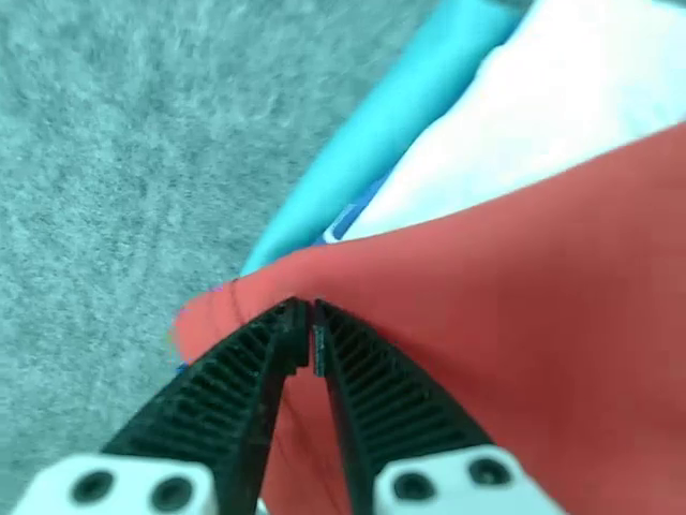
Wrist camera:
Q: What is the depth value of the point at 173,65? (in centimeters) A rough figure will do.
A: The depth is 14 centimeters.
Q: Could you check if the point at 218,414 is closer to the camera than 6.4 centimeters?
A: no
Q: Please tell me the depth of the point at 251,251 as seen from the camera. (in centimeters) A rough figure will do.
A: About 17 centimeters.
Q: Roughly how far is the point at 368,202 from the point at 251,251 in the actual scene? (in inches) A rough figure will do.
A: Estimated: 2 inches.
